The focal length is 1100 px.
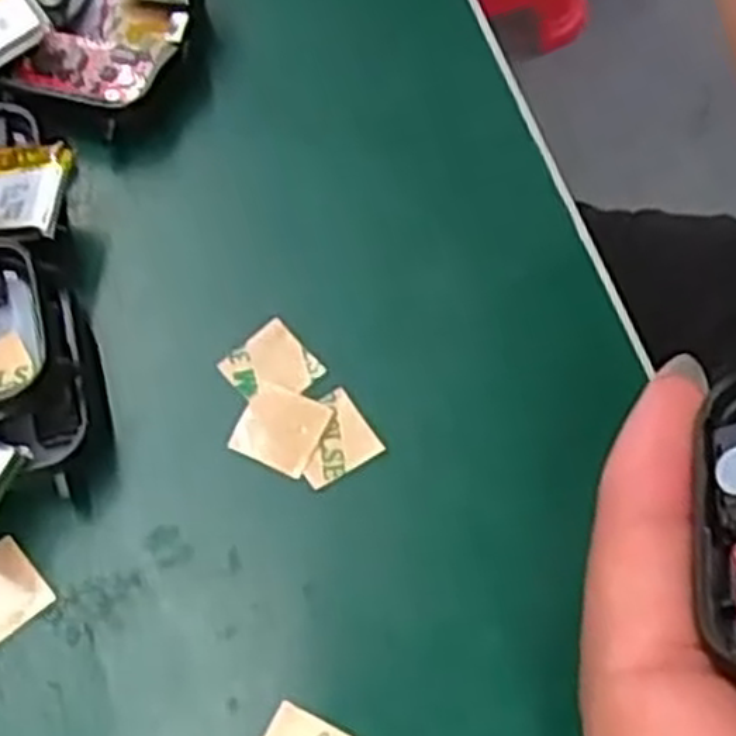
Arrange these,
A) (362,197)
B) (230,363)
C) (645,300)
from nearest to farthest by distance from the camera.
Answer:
(230,363) → (362,197) → (645,300)

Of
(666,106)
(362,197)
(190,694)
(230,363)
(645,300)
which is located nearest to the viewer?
(190,694)

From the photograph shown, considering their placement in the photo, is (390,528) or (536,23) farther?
(536,23)

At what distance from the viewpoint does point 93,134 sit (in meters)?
0.228

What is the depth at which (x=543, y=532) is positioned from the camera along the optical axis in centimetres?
19.5

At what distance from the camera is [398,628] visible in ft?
0.620

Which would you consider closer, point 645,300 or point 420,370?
point 420,370

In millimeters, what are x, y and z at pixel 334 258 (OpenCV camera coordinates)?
(-7, -22, 225)

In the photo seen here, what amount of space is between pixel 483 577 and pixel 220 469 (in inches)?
2.03

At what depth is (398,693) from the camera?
18.4 cm

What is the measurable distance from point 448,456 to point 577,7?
42.47 inches

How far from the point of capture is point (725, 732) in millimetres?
123

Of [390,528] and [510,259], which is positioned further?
[510,259]

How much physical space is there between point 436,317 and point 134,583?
0.078 meters

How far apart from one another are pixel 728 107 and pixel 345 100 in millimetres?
986

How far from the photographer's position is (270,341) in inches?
8.36

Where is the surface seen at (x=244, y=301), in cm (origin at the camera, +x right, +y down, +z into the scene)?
(-2.4, -1.3, 21.6)

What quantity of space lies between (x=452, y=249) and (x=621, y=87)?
0.966 meters

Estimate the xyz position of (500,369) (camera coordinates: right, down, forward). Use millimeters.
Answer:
(25, 0, 212)

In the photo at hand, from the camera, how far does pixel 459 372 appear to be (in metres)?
0.212

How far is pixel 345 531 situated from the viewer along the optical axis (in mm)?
197

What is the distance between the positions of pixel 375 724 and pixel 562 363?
0.250 ft

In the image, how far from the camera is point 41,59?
0.231 metres
